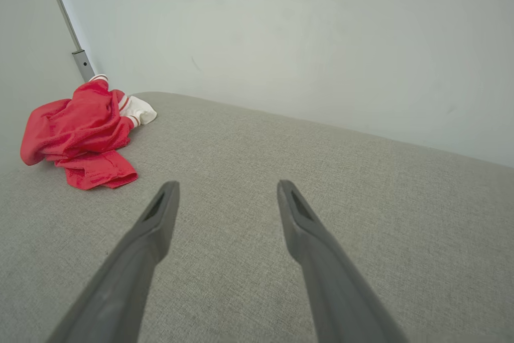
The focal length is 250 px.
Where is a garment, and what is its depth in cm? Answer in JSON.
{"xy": [77, 130], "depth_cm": 30.8}
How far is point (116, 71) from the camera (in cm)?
88.2
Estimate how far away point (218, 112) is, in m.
0.433
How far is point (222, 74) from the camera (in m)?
0.626
